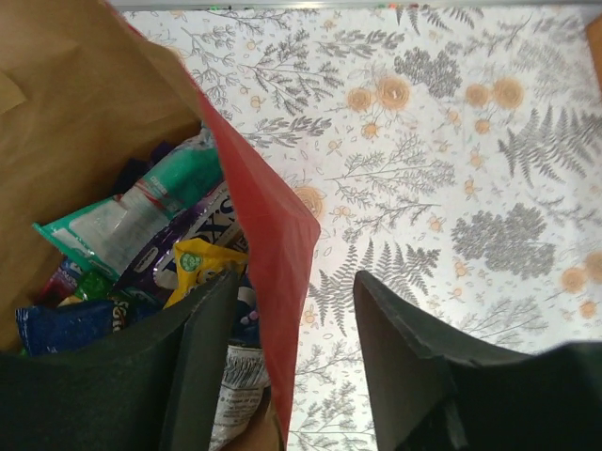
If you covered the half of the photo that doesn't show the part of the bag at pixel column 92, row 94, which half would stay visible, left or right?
left
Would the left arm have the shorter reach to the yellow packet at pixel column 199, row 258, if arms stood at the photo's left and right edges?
yes
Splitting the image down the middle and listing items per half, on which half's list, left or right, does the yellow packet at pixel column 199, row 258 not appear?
right
